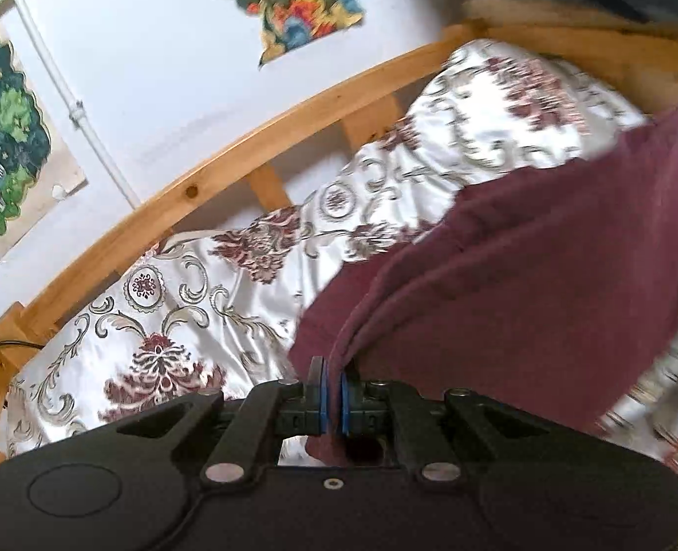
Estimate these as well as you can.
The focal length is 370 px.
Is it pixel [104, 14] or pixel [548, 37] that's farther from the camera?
That would be pixel [548, 37].
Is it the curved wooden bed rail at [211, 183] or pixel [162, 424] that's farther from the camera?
That would be the curved wooden bed rail at [211, 183].
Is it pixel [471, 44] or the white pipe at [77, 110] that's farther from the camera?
That would be pixel [471, 44].
